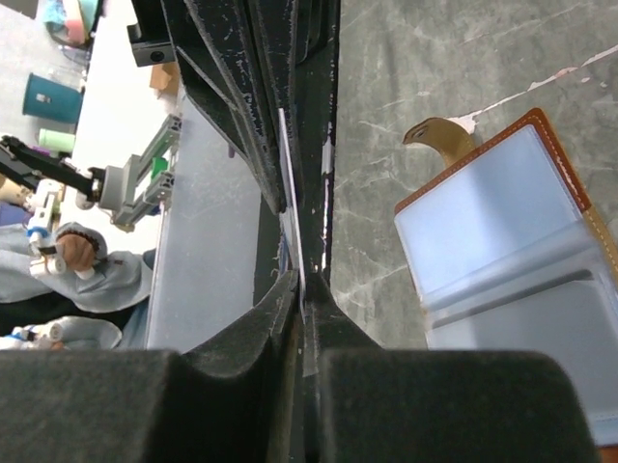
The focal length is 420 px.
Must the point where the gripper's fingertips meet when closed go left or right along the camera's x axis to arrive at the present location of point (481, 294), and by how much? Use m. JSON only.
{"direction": "right", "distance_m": 0.088}

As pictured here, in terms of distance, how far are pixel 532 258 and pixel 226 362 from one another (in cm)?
16.4

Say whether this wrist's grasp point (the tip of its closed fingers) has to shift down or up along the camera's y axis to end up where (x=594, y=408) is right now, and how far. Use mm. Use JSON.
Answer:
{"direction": "down", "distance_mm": 50}

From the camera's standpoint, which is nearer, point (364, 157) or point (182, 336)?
point (364, 157)

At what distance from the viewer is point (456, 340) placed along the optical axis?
213 millimetres

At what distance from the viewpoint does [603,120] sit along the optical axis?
0.590 ft

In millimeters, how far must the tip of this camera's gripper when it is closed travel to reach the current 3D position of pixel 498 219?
113

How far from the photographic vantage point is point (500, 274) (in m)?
0.199

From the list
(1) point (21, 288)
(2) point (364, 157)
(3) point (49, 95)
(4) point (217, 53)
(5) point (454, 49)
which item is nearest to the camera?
(4) point (217, 53)

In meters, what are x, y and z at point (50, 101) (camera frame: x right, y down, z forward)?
(-1.459, -0.734, 2.373)

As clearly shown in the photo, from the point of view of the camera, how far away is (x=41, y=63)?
2519mm

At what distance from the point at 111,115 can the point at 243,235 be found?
244.6 cm

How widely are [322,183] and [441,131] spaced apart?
0.142 m

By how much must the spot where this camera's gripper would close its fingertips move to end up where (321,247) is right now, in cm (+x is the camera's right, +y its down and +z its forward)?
(1.3, -0.5, 19.7)

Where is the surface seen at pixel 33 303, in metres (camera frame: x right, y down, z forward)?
(-0.696, 0.181, 1.065)

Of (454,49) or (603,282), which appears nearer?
(603,282)

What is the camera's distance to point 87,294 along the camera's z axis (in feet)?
3.458

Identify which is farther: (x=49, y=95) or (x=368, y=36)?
(x=49, y=95)

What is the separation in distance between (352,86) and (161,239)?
566 mm

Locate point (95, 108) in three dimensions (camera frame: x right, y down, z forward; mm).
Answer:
(-1272, -733, 2500)

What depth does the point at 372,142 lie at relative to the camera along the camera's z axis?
315mm

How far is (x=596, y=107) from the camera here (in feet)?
0.601

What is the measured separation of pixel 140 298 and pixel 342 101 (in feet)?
2.987

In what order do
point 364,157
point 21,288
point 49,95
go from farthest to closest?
point 49,95 > point 21,288 > point 364,157

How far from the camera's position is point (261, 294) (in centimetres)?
41.1

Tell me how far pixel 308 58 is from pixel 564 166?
0.997ft

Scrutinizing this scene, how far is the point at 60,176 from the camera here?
0.958m
